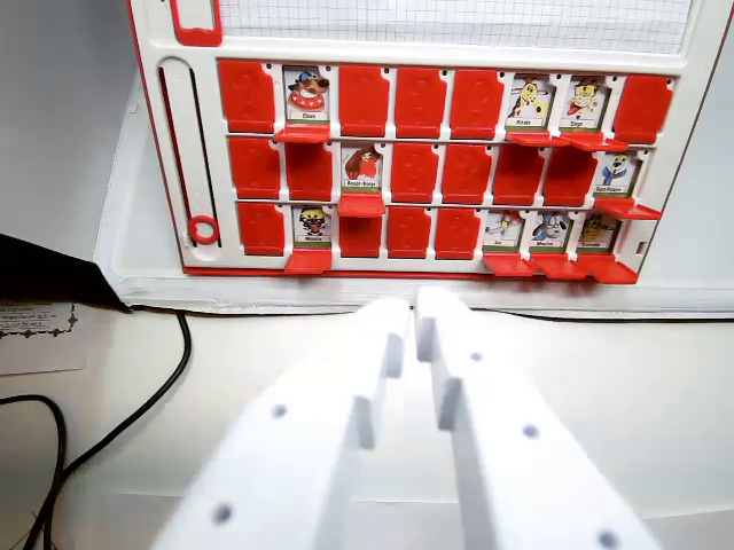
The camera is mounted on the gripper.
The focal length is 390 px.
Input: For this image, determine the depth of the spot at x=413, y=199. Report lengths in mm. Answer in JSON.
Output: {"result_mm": 250}
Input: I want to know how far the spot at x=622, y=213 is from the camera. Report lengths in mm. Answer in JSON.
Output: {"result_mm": 238}
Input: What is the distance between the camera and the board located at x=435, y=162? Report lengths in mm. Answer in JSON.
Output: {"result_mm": 239}
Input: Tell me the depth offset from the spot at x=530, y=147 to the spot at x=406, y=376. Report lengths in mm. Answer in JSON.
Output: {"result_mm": 44}
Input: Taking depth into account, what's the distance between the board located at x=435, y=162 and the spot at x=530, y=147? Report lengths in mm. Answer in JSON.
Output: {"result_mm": 56}
